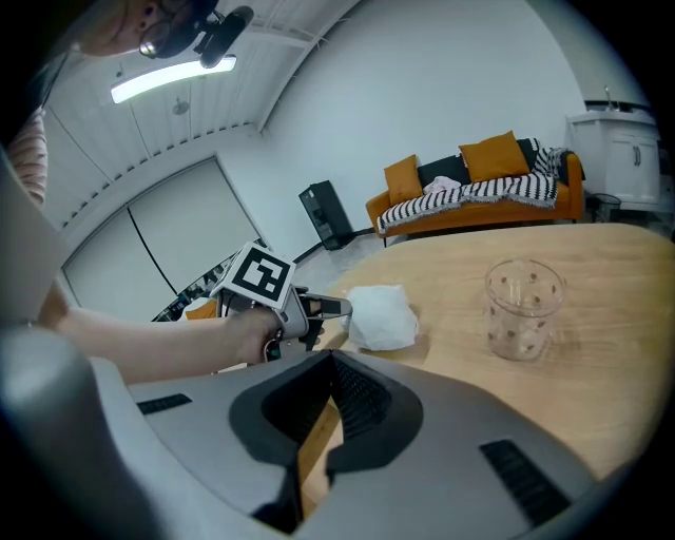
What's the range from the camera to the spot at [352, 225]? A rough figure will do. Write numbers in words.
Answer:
Two hundred fifty-six centimetres.
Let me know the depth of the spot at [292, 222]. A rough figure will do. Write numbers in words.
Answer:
Two hundred ninety-three centimetres.
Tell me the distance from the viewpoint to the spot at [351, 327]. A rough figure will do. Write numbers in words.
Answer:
Twenty-five centimetres.
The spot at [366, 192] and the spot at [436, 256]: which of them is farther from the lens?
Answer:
The spot at [366, 192].
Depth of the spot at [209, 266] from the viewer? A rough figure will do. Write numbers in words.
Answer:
Two hundred twenty-six centimetres.
